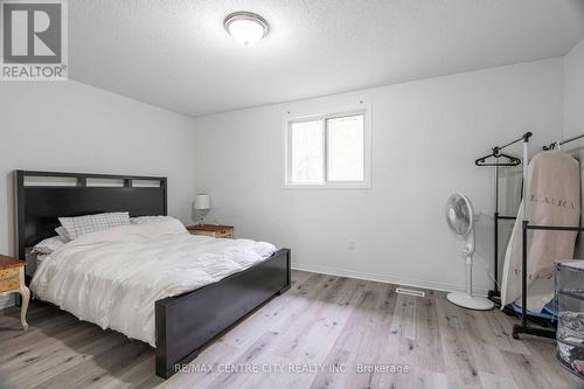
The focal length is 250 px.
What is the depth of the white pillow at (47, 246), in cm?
250.6
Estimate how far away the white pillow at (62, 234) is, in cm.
261.0
